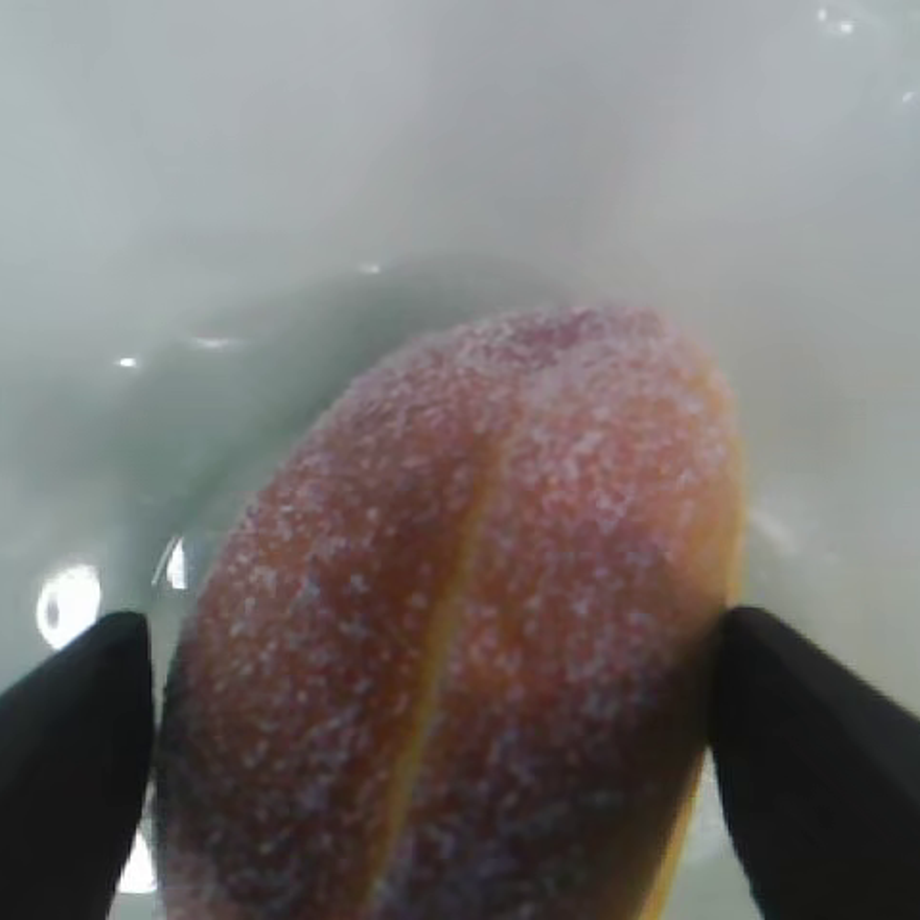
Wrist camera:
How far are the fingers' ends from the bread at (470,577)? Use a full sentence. The distance separating the bread at (470,577) from the fingertips is 33 millimetres.
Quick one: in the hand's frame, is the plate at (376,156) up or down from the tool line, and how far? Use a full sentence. The up/down move of the end effector in its own frame that lines it up with the plate at (376,156) is 61 millimetres up.
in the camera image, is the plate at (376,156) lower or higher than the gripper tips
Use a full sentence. In the camera image, the plate at (376,156) appears higher than the gripper tips.
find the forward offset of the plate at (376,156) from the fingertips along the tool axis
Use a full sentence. The forward distance from the fingertips along the gripper's axis to the plate at (376,156) is 38 millimetres.
